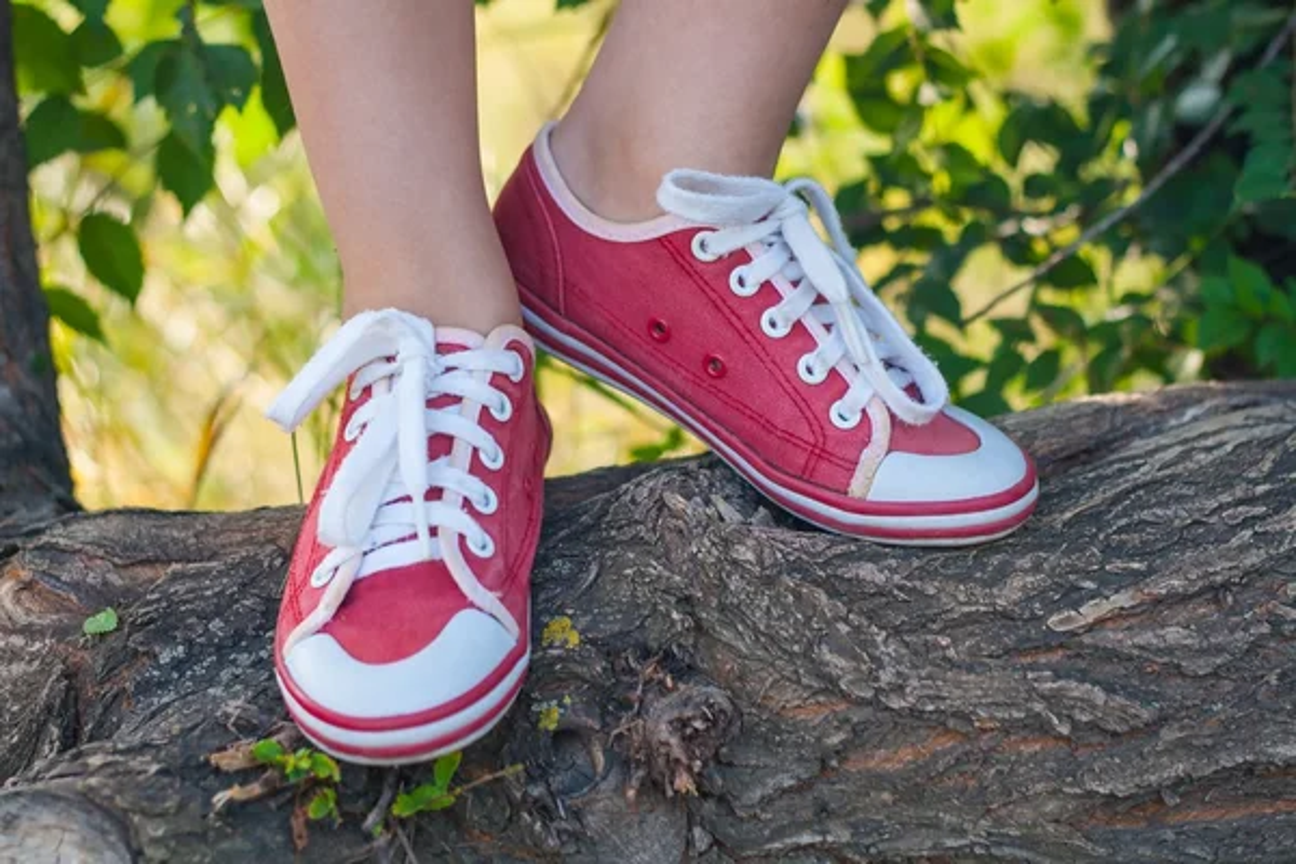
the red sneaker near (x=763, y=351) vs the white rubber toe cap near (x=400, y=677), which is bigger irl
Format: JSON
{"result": "red sneaker"}
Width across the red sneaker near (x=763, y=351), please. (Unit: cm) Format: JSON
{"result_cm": 9.5}
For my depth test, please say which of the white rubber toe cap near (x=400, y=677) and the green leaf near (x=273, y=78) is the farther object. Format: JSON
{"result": "green leaf"}
